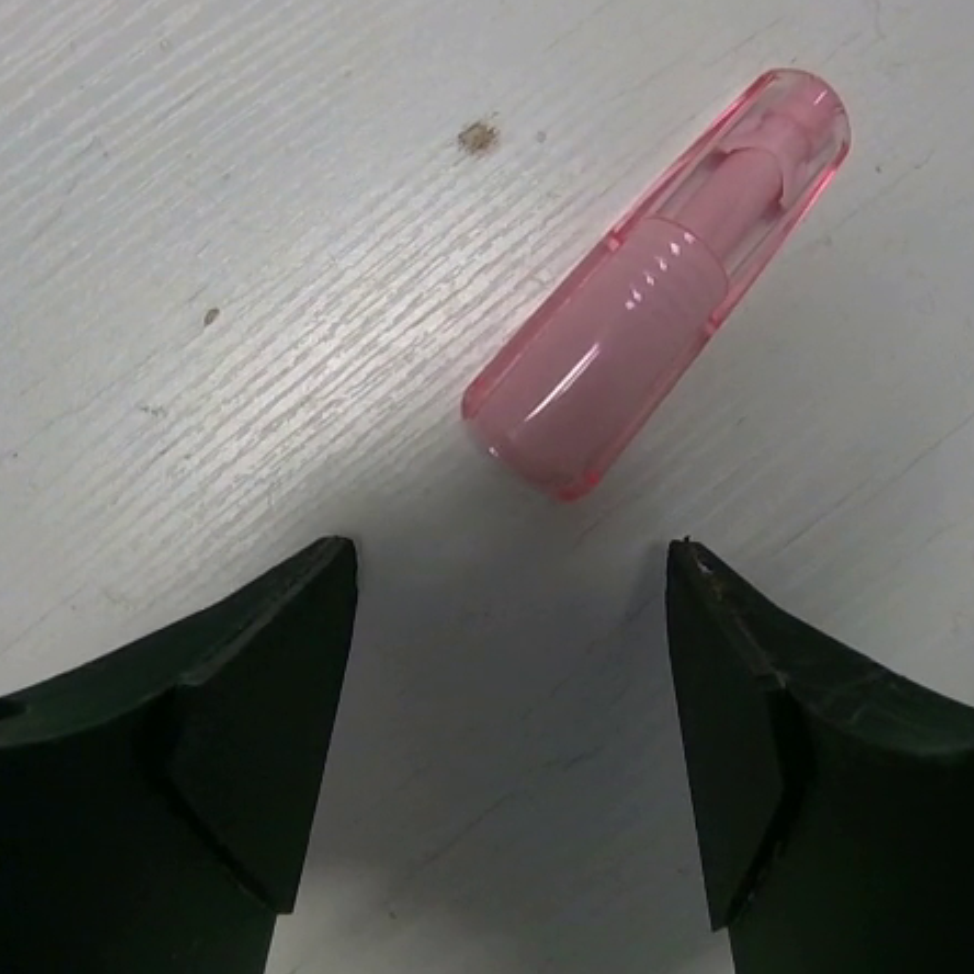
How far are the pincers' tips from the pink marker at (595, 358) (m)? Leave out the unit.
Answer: 0.037
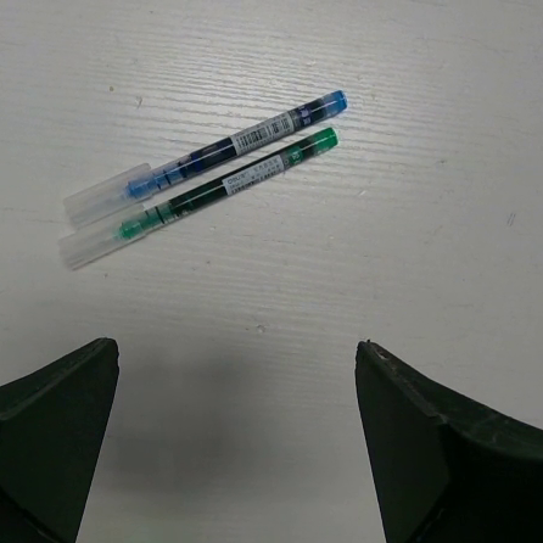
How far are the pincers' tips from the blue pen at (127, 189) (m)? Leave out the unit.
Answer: 0.117
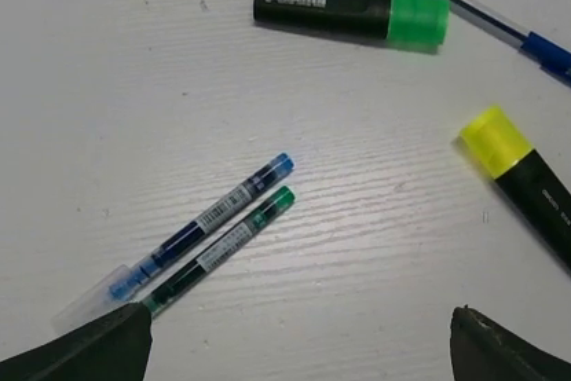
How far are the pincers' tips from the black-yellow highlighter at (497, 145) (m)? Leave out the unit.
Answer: 0.179
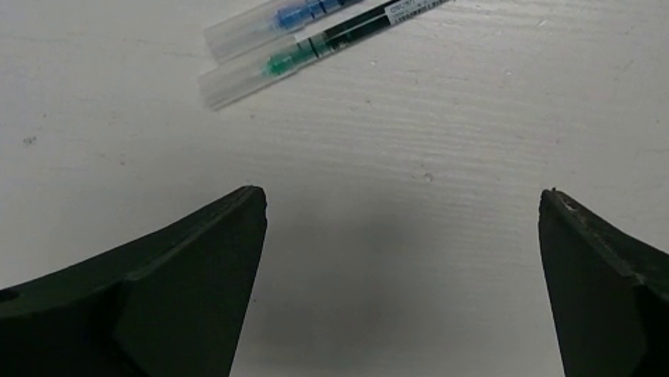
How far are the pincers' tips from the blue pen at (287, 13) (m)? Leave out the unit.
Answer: 0.115
